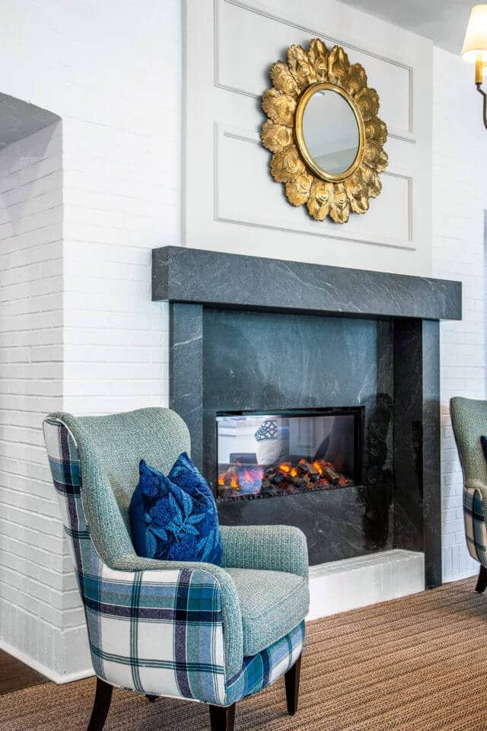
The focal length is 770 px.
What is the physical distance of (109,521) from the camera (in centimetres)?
220

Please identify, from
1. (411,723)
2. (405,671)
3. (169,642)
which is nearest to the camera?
(169,642)

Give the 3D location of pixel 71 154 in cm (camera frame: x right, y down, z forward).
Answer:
(-64, -78, 287)

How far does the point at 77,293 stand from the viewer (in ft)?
9.45

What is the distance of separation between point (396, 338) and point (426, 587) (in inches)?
51.9

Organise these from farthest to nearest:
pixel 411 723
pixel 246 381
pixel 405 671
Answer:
pixel 246 381
pixel 405 671
pixel 411 723

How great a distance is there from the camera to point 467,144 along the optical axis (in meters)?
4.36

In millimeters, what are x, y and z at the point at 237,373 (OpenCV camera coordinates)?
(-26, 36, 3486)

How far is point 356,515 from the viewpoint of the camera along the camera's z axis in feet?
13.1

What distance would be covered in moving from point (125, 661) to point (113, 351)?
1.23m

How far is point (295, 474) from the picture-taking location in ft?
12.5

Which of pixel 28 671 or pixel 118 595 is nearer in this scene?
pixel 118 595

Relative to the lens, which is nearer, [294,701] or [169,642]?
[169,642]

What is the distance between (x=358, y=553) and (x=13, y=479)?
1828mm

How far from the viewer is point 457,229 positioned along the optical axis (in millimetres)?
4305

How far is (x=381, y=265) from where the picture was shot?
3.92m

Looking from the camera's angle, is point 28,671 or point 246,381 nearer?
point 28,671

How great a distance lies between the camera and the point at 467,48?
2434 mm

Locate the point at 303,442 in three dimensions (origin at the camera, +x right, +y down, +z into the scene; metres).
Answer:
(0.30, 0.38, 3.84)

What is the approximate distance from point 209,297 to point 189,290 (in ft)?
0.33

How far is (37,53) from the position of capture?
276cm

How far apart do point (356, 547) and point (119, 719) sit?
1813mm

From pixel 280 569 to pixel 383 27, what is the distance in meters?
2.85
